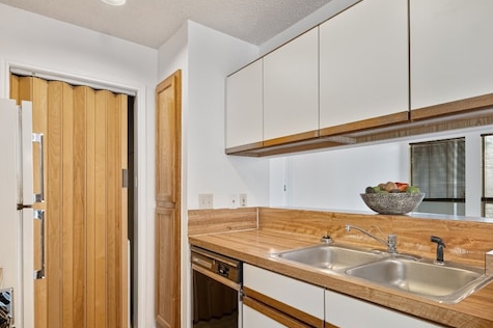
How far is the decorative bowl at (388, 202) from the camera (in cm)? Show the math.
Edge pixels: (361, 198), (423, 198)
True span: about 33.1 cm
Span in the image = 423 - 361 = 62 px
Focal length: about 300 px
Distance = focal length * true span / span in the image = 300 * 33.1 / 62 = 160.2 cm
